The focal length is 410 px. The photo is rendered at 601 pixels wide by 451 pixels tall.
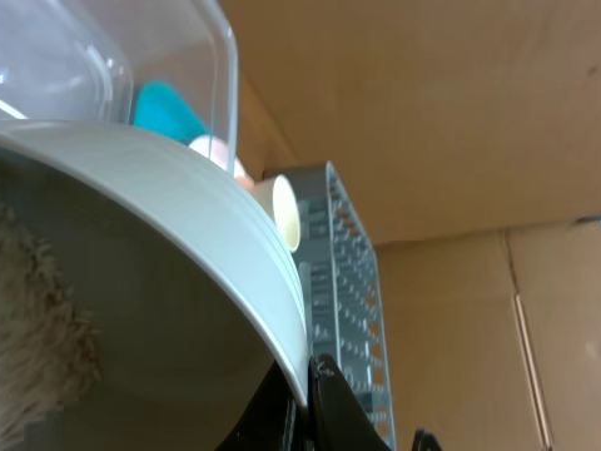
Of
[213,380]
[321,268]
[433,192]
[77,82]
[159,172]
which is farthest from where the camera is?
[433,192]

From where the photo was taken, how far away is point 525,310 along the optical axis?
3.656 ft

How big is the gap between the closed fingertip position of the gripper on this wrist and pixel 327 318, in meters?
0.45

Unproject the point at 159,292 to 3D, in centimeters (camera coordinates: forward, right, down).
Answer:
(13.5, -4.6, 2.2)

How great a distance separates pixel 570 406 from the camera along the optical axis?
1.01m

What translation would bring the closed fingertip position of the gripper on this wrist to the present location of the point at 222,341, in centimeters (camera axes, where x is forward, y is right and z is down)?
(3.6, -2.6, 0.3)

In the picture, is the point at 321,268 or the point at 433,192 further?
the point at 433,192

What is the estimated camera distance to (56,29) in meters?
0.28

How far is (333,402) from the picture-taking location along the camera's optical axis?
6.7 centimetres

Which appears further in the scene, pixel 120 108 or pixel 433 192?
pixel 433 192

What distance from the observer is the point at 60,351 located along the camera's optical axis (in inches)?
5.06

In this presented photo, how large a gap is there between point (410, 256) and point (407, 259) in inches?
0.55

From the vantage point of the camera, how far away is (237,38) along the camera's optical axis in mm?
587

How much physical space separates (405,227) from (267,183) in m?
0.84

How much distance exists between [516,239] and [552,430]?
506mm

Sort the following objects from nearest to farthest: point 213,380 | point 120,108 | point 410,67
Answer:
point 213,380, point 120,108, point 410,67

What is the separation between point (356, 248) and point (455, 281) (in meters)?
0.44

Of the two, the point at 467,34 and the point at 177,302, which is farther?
the point at 467,34

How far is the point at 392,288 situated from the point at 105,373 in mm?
1174

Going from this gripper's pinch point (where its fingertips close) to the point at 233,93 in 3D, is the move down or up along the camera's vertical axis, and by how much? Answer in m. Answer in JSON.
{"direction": "up", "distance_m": 0.132}

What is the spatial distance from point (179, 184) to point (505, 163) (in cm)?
91.9

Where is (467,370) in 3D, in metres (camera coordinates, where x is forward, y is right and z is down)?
(1.113, 0.463, 0.400)

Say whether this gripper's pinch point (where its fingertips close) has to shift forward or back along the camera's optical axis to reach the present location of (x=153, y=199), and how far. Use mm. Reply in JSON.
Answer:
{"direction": "back", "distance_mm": 27}

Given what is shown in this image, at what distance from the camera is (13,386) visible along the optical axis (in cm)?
11.9

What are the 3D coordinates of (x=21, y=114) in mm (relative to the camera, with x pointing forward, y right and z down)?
(245, -167, -67)

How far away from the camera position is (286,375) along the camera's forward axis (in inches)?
2.83

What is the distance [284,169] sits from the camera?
2.093ft
